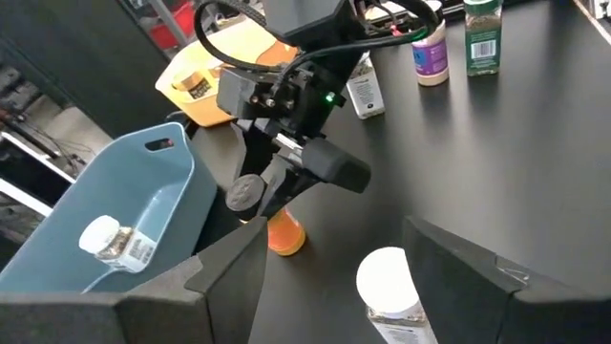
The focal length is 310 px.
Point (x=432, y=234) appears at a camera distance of 8.9cm.
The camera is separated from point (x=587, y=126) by 33.6cm.
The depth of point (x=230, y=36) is 67.2cm.
